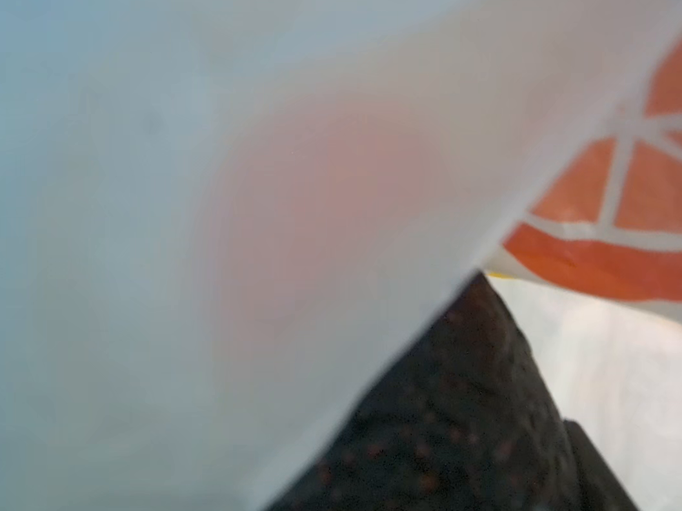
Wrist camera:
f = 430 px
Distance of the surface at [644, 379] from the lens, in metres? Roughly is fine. 0.17
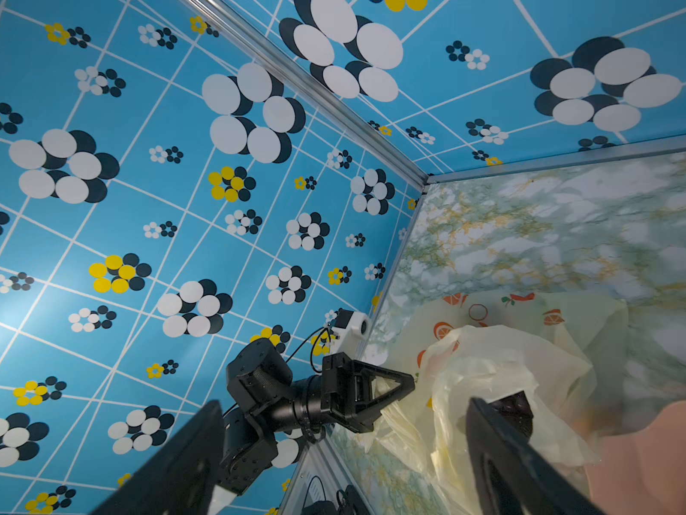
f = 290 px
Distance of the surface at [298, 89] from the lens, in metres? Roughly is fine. 0.69
